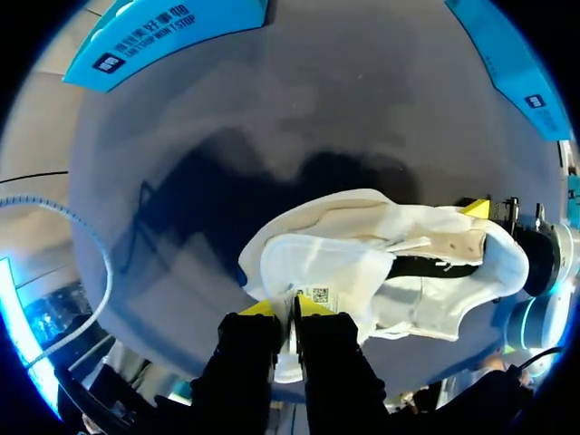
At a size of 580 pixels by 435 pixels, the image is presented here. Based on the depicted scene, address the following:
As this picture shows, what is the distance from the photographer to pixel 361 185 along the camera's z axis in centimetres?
18.1

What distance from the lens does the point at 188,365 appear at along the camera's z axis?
0.879 ft

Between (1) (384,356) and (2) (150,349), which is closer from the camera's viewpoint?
(1) (384,356)

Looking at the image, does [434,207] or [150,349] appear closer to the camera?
[434,207]

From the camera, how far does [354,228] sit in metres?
0.15

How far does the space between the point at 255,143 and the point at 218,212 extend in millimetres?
84

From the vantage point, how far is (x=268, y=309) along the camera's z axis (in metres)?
0.10

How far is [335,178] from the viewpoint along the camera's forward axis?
0.600ft

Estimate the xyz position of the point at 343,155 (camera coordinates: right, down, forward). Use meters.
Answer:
(0.054, -0.066, 0.178)

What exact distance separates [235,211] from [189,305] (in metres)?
0.16

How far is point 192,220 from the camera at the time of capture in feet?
0.68

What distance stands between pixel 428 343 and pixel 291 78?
427 millimetres

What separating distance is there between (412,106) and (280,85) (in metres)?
0.15

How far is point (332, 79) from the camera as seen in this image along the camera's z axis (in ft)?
0.54

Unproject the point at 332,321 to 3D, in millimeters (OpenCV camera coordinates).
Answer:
(22, 51, 87)

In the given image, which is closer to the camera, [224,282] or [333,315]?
[333,315]

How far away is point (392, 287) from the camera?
0.500 ft
